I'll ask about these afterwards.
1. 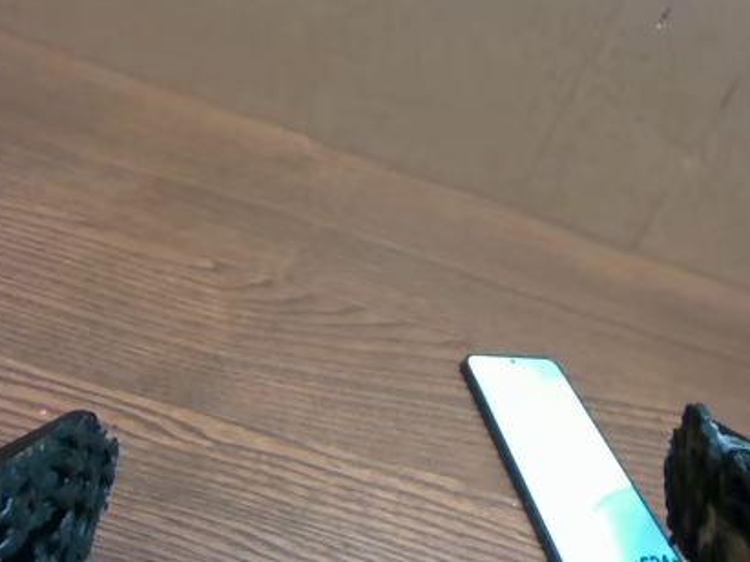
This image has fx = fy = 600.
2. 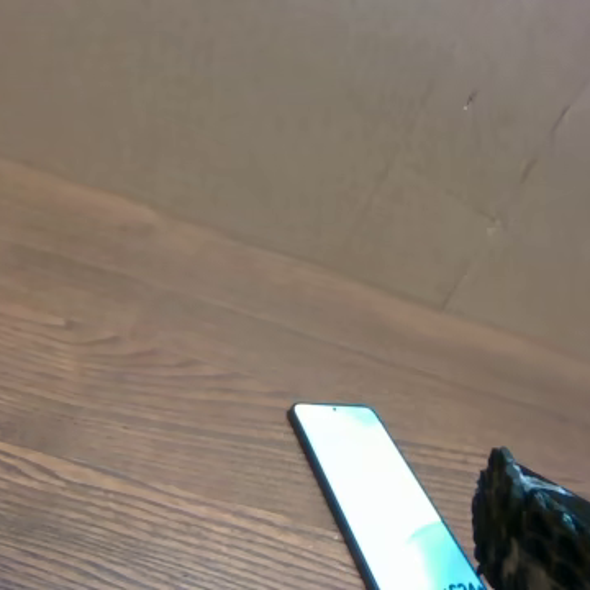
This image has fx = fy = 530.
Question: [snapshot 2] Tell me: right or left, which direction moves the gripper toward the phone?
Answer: Right

